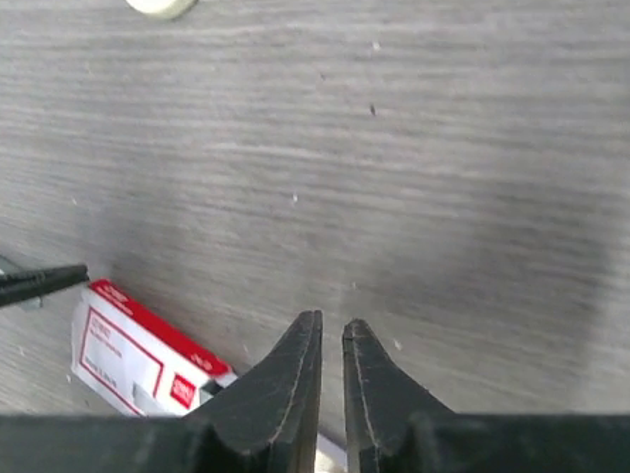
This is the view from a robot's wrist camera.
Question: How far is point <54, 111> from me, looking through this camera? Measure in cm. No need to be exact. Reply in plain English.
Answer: Point <54, 111> appears at a camera distance of 23 centimetres.

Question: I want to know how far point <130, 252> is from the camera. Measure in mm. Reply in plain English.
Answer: From the viewpoint of this photo, point <130, 252> is 211 millimetres away.

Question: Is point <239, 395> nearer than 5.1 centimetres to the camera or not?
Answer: no

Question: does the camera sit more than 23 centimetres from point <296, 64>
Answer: no

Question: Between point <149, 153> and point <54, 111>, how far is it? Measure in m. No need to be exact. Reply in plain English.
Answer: The segment joining point <54, 111> and point <149, 153> has a length of 0.06 metres.

